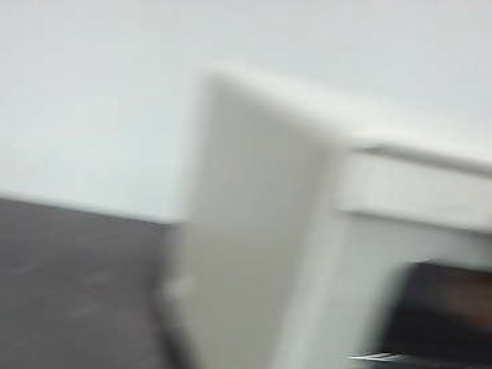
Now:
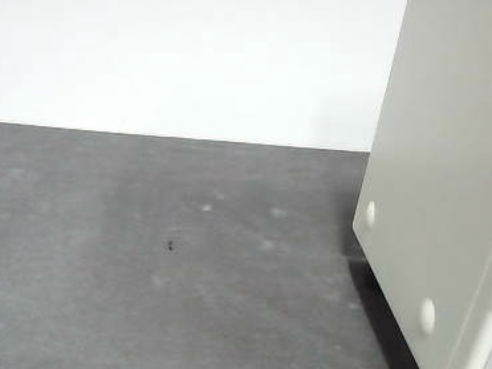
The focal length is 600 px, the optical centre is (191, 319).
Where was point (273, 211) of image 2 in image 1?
[88, 277]
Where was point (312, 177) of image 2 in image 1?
[126, 244]
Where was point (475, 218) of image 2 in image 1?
[268, 302]
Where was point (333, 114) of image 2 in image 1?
[145, 187]
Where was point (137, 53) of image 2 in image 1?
out of view
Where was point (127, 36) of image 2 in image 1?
out of view
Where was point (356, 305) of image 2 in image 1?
out of view
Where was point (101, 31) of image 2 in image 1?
out of view
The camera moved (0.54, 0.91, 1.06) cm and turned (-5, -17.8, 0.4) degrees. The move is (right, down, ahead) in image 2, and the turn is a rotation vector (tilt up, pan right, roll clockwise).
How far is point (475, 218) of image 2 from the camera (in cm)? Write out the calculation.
Match in image 1: (268, 302)
Lens distortion: small
Corrected for the turn = (268, 302) rotated by (5, 17.8, -0.4) degrees = (473, 243)
Shift in y = 243 − 218 = 25 px
Pixels from centre = 243 − 319 = -76 px
Depth = (focal length × move down − pixels from centre × move ahead) ÷ shift = (600 × 0.91 − (-76) × 1.06) ÷ 25 = (546 − (-80.56)) ÷ 25 = 626.56 ÷ 25 = 25.1 cm
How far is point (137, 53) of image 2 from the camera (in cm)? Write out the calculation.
Match in image 1: out of view, so can't triangulate
Depth ≈ 63.6 cm
